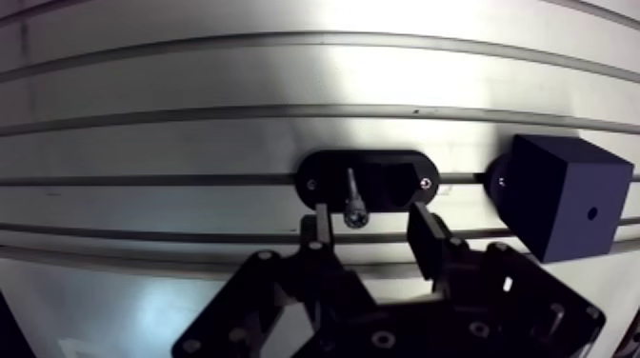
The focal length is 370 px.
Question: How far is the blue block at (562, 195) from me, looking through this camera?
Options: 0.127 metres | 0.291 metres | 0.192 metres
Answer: 0.192 metres

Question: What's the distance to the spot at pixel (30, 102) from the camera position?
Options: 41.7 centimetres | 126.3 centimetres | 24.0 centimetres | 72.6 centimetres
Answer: 24.0 centimetres

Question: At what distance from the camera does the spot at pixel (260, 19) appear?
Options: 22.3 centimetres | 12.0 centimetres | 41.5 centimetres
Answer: 22.3 centimetres

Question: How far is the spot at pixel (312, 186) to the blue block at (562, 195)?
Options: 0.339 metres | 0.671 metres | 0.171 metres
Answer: 0.171 metres

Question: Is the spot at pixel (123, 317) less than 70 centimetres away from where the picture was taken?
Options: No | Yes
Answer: Yes

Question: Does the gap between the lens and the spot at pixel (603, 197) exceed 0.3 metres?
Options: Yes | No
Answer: No

